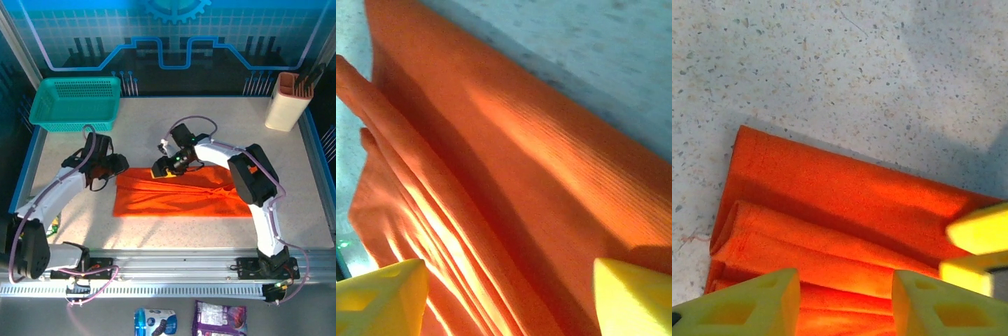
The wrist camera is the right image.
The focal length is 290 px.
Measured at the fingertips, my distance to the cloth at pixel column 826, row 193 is 11.5 centimetres.
